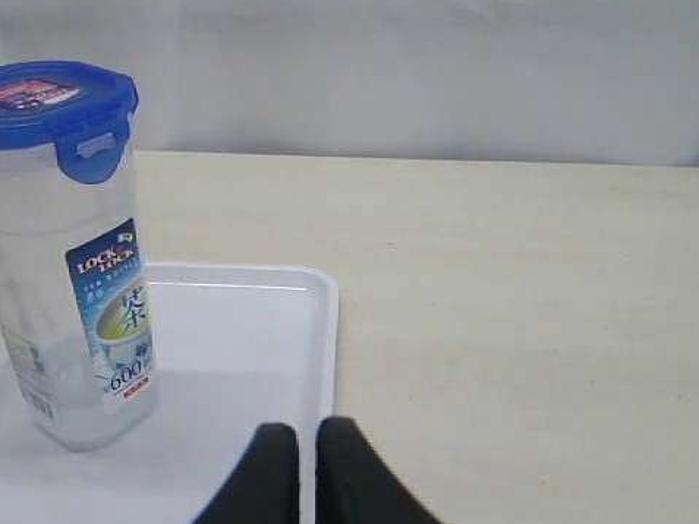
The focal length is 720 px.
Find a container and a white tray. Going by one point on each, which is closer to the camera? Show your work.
Container: pixel (24, 139), depth: about 25.8 cm
White tray: pixel (8, 515), depth: about 34.9 cm
Depths: 25.8 < 34.9
Answer: container
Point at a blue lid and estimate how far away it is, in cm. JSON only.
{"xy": [72, 106], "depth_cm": 26.8}
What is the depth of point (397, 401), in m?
0.41
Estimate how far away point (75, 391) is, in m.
0.35
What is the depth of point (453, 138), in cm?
68.7
